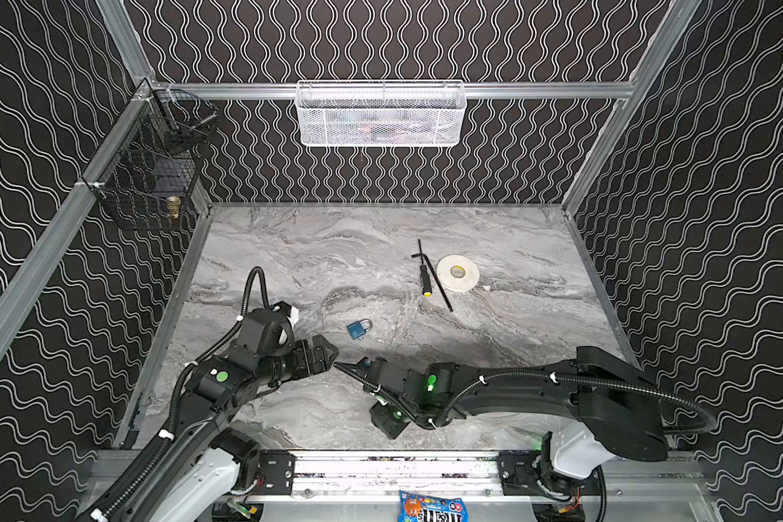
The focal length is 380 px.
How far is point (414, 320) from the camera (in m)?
0.974
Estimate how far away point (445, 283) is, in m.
1.028
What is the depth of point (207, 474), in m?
0.593
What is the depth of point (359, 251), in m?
1.115
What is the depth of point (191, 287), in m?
1.038
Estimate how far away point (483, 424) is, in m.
0.826
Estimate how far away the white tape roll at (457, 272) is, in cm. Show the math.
True size ≈ 11.8 cm
Edge pixels: (442, 257), (472, 287)
Size in the image = √((472 - 442)² + (287 - 257)²) = 42 px
Distance = focal length · true size / size in the image = 380 · 11.8 / 42 = 106.8 cm
